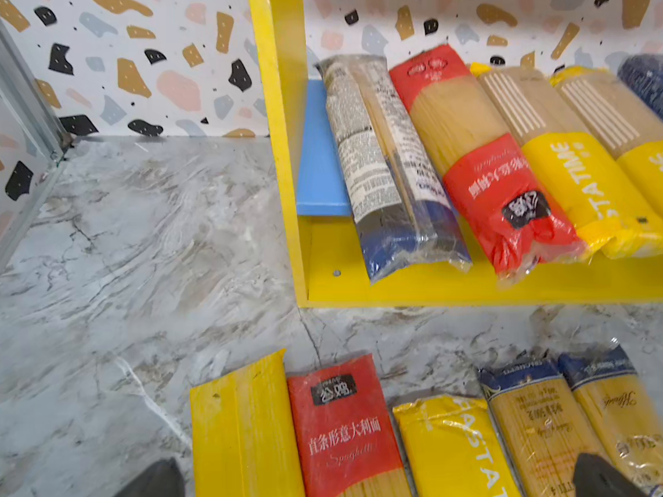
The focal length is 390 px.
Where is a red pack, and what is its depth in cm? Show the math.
Pixel: (339, 411)
Edges: (299, 452), (392, 427)
Size in pixels = √((392 - 299)² + (452 - 427)²) = 96 px
True size ≈ 7.9 cm
Depth = focal length · true size / size in pixels = 390 · 7.9 / 96 = 32.1 cm
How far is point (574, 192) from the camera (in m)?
0.312
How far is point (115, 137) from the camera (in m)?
0.615
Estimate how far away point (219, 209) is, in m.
0.515
